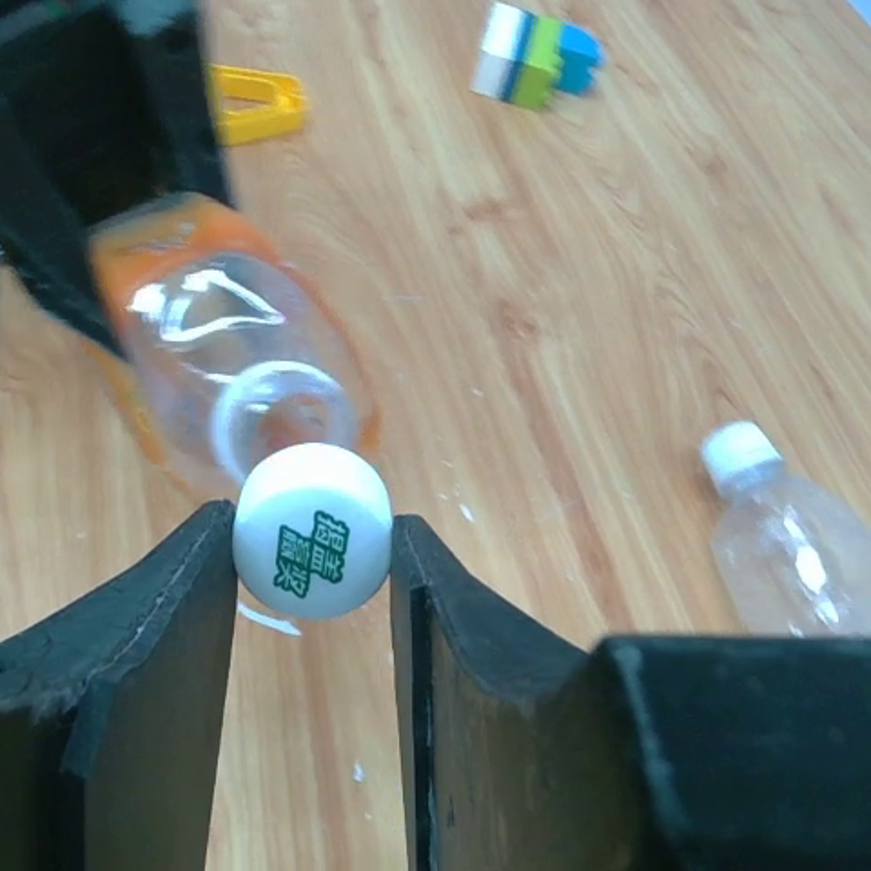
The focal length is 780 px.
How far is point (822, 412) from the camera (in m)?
0.43
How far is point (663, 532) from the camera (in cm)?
37.2
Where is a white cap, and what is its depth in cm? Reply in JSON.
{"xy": [311, 516], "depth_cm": 13.3}
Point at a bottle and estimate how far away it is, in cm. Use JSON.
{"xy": [808, 572], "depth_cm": 31.3}
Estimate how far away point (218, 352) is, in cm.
18.6
